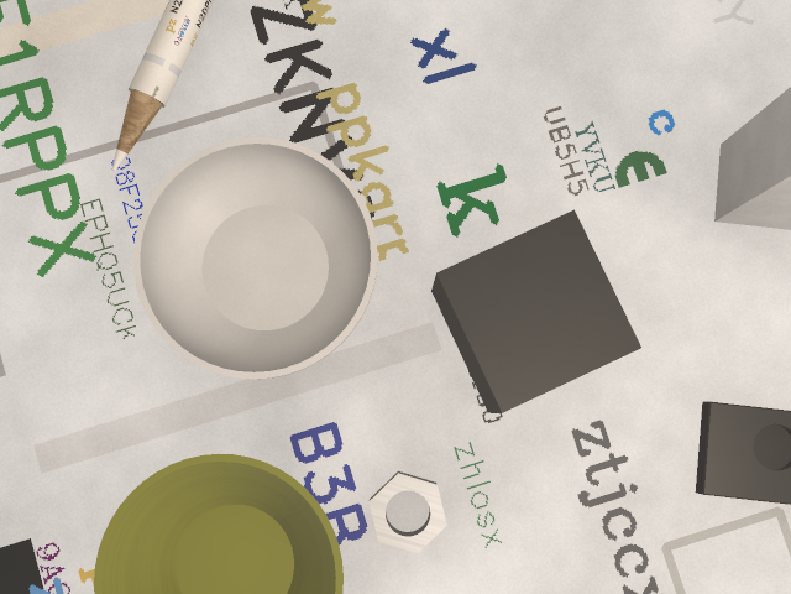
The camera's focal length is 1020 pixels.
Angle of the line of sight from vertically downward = 6°
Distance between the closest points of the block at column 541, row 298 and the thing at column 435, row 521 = 3.3 centimeters
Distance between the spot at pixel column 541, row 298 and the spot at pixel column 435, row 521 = 9.2 centimeters
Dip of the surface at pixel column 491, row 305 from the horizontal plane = 0°
